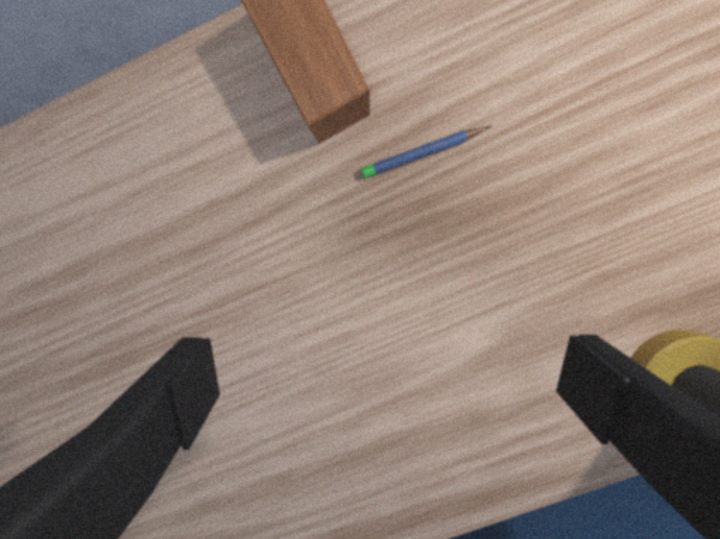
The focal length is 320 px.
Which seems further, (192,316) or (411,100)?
(192,316)

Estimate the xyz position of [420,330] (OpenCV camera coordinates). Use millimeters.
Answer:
(55, 56, 289)

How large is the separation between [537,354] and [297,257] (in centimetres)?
23.4

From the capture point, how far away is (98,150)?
0.905ft

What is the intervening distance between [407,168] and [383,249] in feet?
0.23

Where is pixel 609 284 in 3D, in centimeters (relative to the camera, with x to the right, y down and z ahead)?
(21.8, 1.3, 27.8)

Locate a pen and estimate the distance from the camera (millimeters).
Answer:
(421,151), 258 millimeters

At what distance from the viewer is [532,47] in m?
0.25

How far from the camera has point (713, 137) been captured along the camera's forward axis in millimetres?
259

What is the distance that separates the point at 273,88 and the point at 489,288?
25.1 cm

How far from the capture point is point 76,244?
288 mm

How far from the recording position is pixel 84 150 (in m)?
0.28

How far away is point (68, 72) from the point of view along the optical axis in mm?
680

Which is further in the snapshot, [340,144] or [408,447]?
[408,447]

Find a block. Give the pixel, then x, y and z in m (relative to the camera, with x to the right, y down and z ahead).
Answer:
[312, 62], at (-0.031, -0.137, 0.212)

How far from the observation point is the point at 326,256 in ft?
0.93

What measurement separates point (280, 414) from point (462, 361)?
0.18m

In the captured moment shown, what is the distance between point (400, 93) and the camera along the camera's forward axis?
0.26 meters
